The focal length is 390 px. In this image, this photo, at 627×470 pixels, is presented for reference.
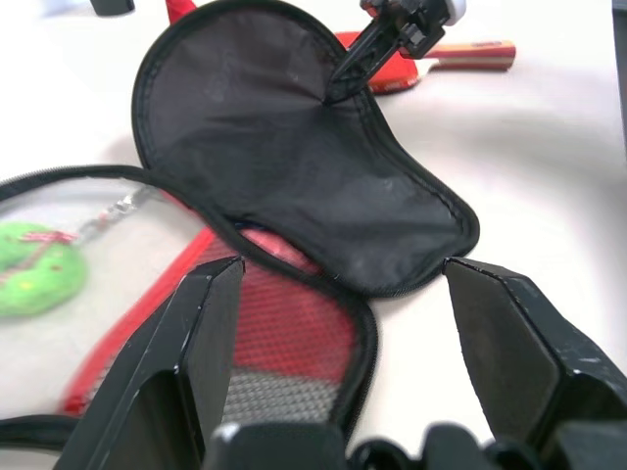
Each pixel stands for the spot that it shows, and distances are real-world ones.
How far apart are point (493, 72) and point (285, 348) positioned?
367mm

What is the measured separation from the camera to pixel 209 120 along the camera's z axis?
288mm

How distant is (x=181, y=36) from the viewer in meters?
0.271

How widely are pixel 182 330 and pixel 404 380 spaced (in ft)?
0.459

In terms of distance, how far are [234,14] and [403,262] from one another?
8.40 inches

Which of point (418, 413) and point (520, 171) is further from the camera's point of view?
point (520, 171)

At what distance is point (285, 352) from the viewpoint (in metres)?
0.186

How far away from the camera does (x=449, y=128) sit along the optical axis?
32.9 cm

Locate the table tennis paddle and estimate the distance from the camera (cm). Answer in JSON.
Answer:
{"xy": [445, 57], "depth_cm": 40.2}

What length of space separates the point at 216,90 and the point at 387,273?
0.186 metres

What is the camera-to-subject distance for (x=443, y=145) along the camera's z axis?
0.313 metres

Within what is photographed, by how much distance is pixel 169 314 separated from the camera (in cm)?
6.8

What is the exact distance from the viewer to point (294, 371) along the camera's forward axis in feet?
0.590

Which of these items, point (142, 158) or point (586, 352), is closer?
point (586, 352)

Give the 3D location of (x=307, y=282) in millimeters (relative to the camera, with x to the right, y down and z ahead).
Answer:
(-3, 24, 212)

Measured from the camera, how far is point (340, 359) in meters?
0.183

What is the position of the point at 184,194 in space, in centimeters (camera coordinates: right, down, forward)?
(-8.1, -2.8, 24.8)

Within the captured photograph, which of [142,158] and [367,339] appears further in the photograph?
[142,158]
